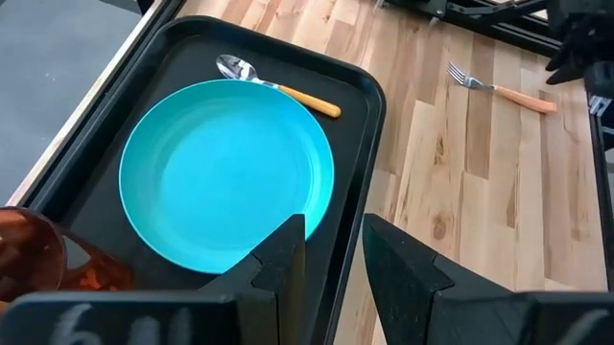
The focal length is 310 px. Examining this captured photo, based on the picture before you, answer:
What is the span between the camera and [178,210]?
37.4 cm

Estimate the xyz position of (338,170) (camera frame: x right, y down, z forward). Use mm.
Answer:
(40, -7, 436)

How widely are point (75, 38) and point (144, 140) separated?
1530 millimetres

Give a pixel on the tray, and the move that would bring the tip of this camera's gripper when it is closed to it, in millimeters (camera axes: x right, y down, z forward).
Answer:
[360, 114], offset (68, -112, 368)

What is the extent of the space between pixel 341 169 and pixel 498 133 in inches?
10.97

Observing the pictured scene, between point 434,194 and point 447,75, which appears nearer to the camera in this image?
point 434,194

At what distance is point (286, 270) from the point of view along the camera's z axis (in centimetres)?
6.6

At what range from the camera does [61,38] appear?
4.738 ft

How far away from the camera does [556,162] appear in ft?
1.638

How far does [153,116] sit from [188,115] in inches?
1.72

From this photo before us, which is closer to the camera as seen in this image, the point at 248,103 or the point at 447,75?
the point at 248,103

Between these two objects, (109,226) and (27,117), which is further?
(27,117)

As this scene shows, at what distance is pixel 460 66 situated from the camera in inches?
21.57

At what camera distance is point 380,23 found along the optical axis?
55.8cm

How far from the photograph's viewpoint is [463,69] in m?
0.546

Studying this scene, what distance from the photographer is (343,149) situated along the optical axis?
45.0cm

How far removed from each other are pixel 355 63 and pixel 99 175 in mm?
406

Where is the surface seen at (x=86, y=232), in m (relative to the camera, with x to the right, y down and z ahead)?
(-0.257, 0.066, 0.355)
